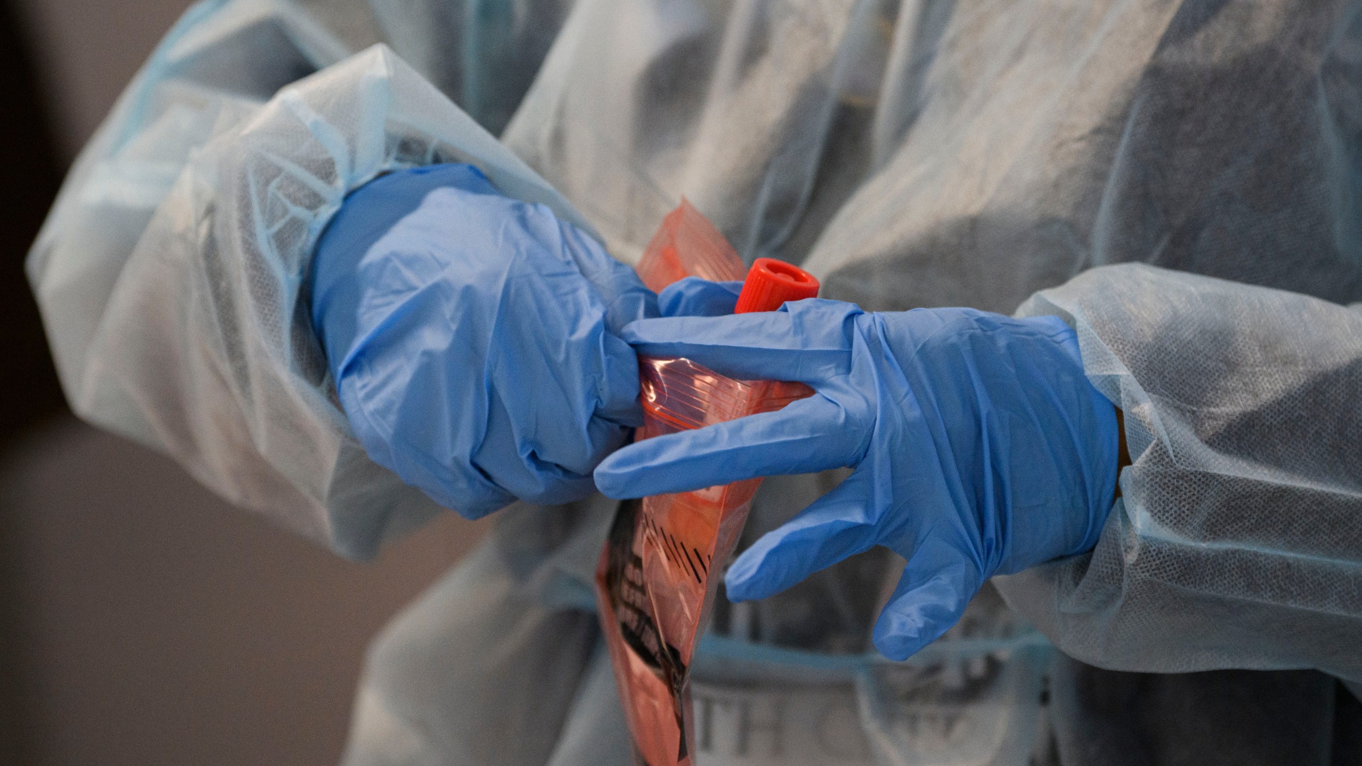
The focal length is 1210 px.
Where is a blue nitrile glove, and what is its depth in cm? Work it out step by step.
Position in the image: (910, 443)
Edges: (612, 456), (1114, 472)
Size in the image = √((1114 - 612)² + (472 - 456)²) = 502 px
Real size ≈ 17.5 cm
Depth = focal length × real size / size in the image = 1210 × 17.5 / 502 = 42.2 cm
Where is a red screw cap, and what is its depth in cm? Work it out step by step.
Position in the image: (774, 285)
Edges: (738, 294), (816, 280)
Size in the image = √((816 - 738)² + (294 - 280)²) = 79 px
Real size ≈ 2.8 cm
Depth = focal length × real size / size in the image = 1210 × 2.8 / 79 = 42.9 cm
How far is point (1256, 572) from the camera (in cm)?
43.8
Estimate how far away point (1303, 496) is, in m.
0.435
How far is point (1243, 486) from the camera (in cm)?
43.2
